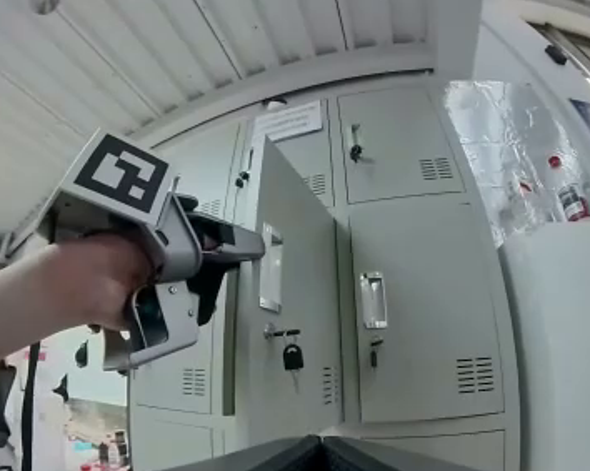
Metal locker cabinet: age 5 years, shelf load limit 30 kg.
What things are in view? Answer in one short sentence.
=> A hand holding a gripper device, grey metal lockers with handles and keys, a paper sign, and a bottle are in view.
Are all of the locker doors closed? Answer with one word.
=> No
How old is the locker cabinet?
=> 5 years old
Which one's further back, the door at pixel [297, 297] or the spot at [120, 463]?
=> The spot at [120, 463].
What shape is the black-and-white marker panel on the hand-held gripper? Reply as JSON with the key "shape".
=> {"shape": "square"}
